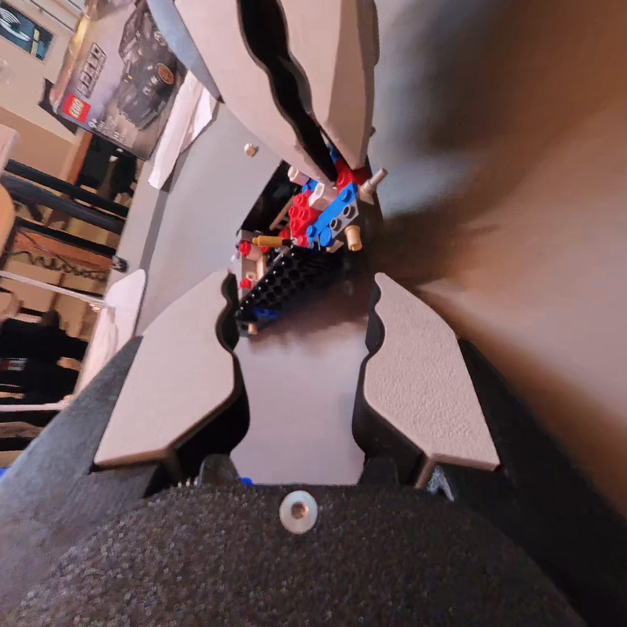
> Estimate the camera's range to point [333, 175]. A rough figure will do.
12 cm.
> At what distance from the camera does point [243, 278] appear? A rough figure will do.
18 cm.
> Tell me the distance from the camera to point [130, 445]. A rough figure will do.
6 cm.
